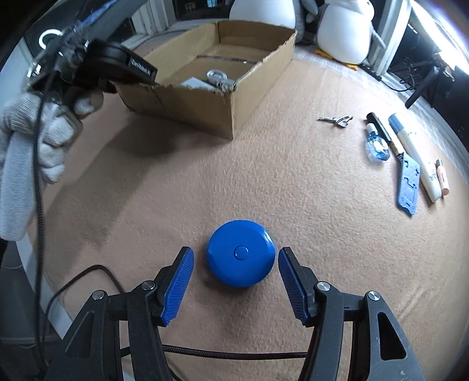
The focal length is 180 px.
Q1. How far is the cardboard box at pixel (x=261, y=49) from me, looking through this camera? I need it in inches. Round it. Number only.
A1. 10

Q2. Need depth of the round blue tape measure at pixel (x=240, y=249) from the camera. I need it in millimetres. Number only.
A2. 114

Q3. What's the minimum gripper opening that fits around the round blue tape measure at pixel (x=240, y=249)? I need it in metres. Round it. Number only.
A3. 0.05

